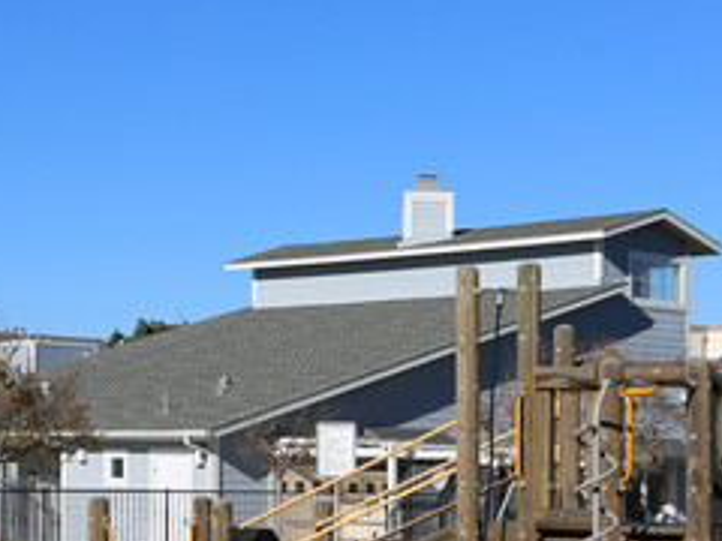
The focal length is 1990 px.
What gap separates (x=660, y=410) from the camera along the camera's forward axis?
37499mm

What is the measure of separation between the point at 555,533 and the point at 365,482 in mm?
21313

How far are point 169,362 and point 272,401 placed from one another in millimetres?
6249

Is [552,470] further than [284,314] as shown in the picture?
No

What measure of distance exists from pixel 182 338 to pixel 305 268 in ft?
13.7

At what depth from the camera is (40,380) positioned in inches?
1572

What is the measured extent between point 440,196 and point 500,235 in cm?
237

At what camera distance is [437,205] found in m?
47.6

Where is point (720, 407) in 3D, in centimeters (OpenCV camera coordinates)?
(229, 88, 1284)

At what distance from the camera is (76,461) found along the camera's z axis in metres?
38.6

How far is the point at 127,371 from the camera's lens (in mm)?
43336

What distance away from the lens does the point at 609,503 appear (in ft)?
40.8

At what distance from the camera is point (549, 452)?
43.7 ft

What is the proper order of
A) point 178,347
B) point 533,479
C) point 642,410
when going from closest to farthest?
point 533,479 → point 642,410 → point 178,347

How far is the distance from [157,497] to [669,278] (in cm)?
1432

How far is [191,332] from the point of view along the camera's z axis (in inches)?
1875

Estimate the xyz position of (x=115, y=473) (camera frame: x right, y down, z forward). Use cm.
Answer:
(-485, 401, 3912)

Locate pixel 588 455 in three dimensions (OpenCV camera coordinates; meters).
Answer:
(1.53, 1.25, 13.55)

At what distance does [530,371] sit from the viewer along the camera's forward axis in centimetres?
1320

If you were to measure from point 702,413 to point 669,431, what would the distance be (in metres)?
26.4

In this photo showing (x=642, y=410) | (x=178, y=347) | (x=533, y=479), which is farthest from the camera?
(x=178, y=347)
